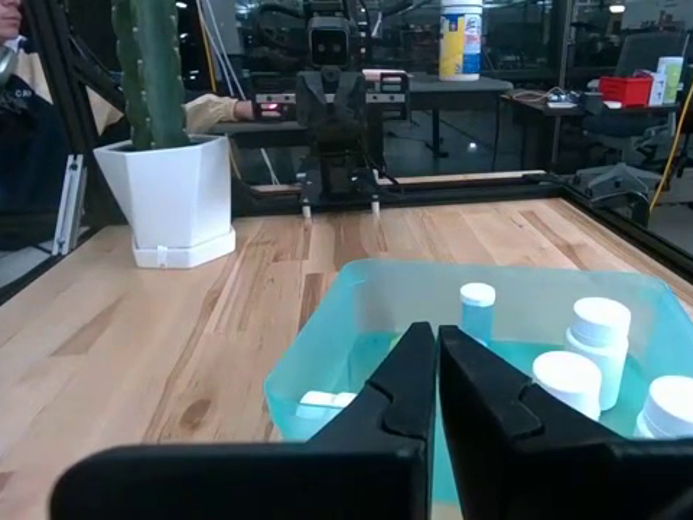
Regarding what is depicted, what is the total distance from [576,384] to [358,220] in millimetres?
490

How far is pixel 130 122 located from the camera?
53.9cm

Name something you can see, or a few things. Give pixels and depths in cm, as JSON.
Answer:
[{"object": "basket wall", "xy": [299, 379], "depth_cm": 29.9}]

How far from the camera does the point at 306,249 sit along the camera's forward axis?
603mm

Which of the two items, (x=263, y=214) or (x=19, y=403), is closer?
(x=19, y=403)

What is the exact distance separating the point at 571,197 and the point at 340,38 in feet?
1.402

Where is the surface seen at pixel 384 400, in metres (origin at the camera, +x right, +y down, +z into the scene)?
(0.006, 0.021, 0.070)

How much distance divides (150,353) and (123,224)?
1.222 ft

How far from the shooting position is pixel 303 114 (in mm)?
513

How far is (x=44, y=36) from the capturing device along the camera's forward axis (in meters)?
0.600

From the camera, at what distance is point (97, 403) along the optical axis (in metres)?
0.361

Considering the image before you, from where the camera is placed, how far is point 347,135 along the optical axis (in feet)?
2.284

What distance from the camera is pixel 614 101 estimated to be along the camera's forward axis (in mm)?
2106

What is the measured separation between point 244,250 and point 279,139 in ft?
1.978

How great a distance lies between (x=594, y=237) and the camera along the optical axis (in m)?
0.580

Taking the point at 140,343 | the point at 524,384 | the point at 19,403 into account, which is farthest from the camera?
the point at 140,343

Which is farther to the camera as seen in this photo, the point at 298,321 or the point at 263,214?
the point at 263,214

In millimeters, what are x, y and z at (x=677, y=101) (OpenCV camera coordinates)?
(1566, -750, 2075)
